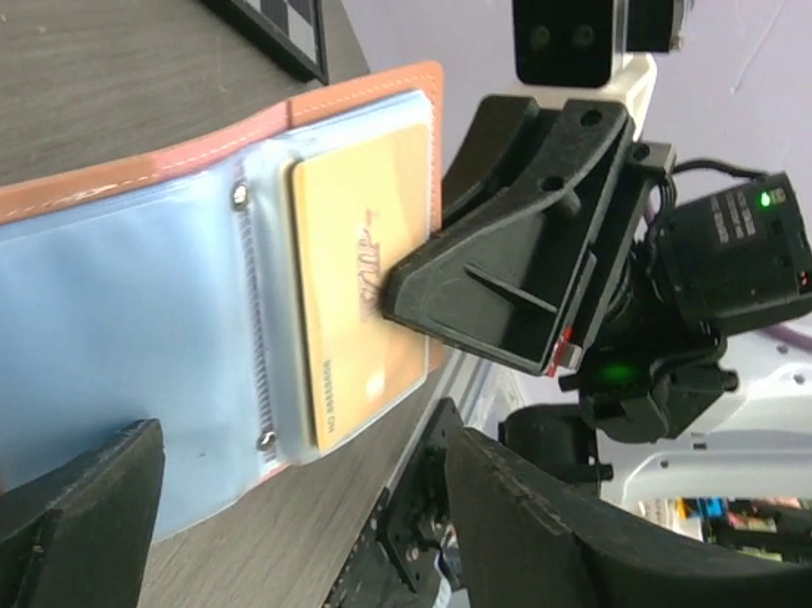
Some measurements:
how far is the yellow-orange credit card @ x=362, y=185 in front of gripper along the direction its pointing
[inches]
The along-axis distance from the fingertips to the yellow-orange credit card works out to 2.1 in.
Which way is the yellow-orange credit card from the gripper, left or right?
Relative to my fingers, the yellow-orange credit card is on my right.
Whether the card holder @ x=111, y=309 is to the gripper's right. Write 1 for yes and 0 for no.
0
